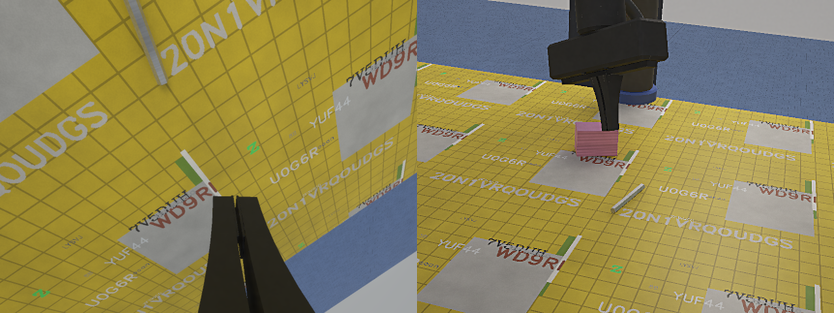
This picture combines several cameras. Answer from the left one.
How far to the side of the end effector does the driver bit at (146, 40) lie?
left 0.045 meters
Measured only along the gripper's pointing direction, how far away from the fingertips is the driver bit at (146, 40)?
about 0.076 meters
